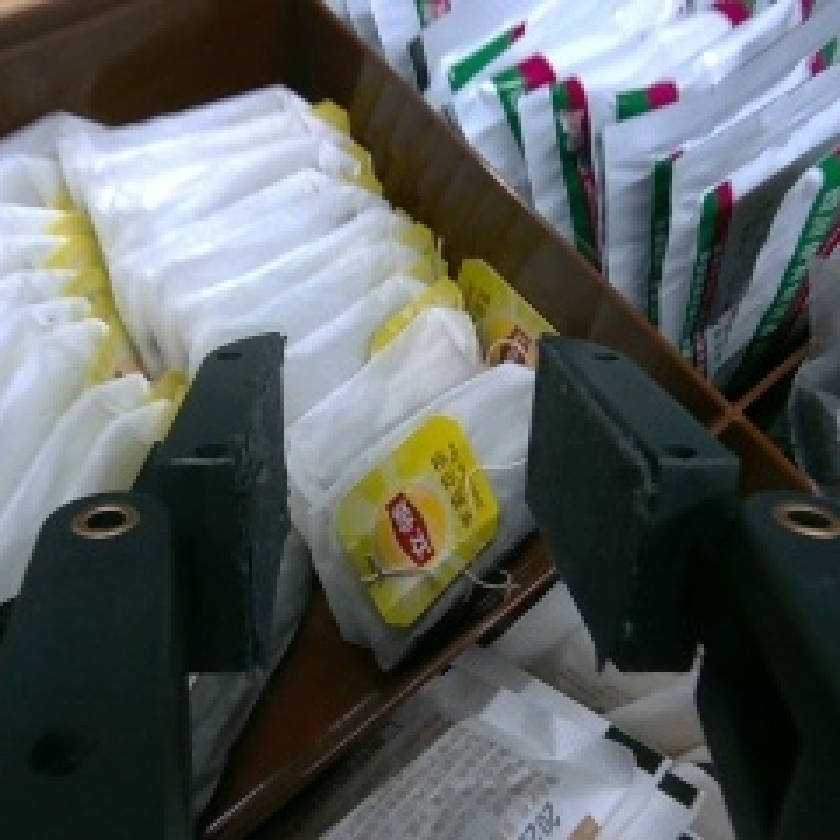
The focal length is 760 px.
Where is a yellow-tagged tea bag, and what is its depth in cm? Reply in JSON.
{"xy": [414, 516], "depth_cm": 12.8}
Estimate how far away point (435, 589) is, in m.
0.126
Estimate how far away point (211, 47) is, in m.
0.158
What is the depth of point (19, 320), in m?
0.131
